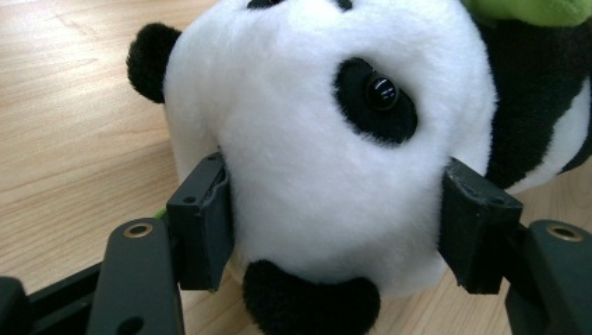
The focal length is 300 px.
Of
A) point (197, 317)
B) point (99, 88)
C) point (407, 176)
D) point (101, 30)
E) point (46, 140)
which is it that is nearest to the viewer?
point (407, 176)

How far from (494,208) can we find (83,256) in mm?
141

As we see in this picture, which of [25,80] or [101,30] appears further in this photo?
[101,30]

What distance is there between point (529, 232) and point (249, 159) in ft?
0.226

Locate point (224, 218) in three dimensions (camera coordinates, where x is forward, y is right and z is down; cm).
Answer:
(8.2, -2.0, 1.4)

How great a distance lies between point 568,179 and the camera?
10.20 inches

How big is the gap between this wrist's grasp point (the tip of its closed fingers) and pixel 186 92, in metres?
0.059

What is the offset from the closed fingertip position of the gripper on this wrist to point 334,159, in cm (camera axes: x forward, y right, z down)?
(-2.5, 0.1, -0.4)

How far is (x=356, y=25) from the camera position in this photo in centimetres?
8.7

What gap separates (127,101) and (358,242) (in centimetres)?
15.3

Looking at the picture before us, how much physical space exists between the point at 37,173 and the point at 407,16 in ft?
0.527

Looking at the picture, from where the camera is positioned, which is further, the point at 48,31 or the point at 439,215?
the point at 48,31

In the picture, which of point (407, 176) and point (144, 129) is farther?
point (144, 129)

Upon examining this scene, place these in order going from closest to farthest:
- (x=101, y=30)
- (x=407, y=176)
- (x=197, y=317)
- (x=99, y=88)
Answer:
(x=407, y=176) < (x=197, y=317) < (x=99, y=88) < (x=101, y=30)

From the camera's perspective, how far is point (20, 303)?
5.0cm

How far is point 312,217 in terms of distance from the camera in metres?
0.087

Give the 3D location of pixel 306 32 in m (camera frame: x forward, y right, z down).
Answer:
(0.086, 0.003, -0.038)

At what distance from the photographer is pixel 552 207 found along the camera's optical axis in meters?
0.229

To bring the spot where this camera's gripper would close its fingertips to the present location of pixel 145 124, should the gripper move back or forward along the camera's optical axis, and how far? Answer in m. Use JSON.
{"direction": "forward", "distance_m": 0.053}

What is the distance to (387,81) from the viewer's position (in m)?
0.088

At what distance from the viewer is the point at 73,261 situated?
0.117 m

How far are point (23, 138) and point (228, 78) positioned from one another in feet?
0.378

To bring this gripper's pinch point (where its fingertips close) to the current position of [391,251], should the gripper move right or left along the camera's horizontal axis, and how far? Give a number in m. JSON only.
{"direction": "right", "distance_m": 0.019}

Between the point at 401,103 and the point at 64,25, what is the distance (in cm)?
21.8

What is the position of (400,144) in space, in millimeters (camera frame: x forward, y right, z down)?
(89, 31, -7)

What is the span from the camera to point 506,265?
67 mm

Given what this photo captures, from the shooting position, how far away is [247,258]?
87 mm
